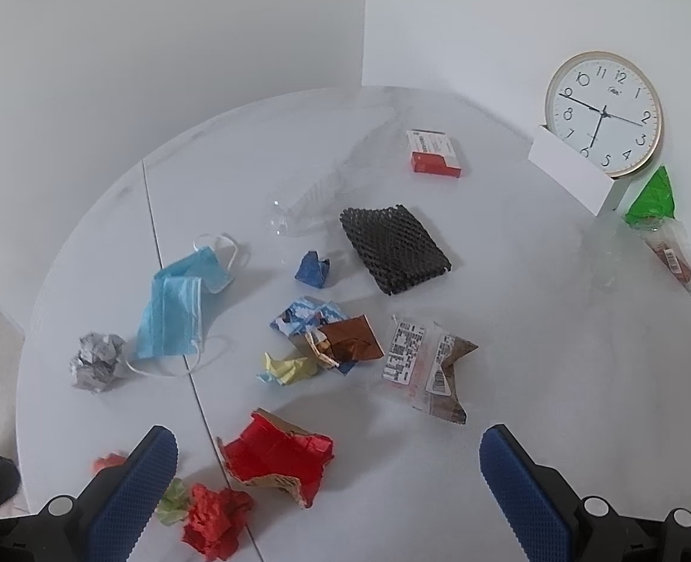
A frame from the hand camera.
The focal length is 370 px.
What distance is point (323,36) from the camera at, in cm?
107.3 centimeters
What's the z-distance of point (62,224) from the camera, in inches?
39.9 inches
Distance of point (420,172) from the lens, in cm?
60.2 centimeters
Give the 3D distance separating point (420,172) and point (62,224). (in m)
1.201 meters
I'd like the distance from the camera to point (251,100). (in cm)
112.9 centimeters
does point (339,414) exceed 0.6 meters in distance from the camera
no
